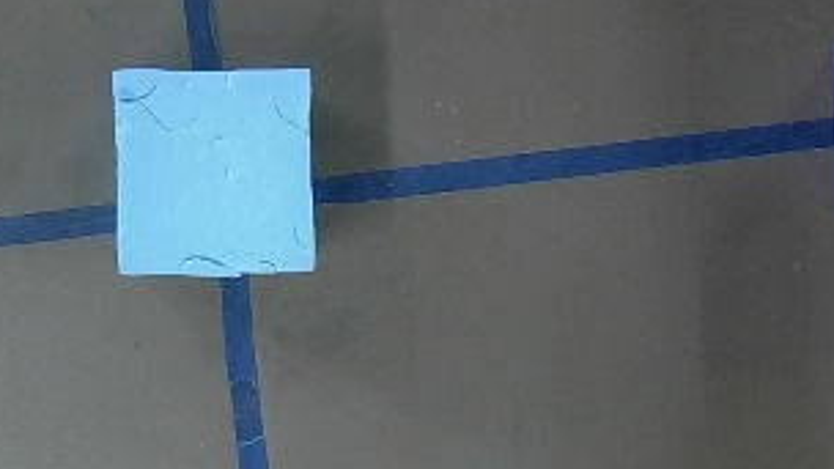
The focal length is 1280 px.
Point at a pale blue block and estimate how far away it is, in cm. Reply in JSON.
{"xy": [209, 143], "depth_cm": 37.9}
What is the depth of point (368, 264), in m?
0.444
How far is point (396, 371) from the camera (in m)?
0.451
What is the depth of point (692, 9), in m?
0.430
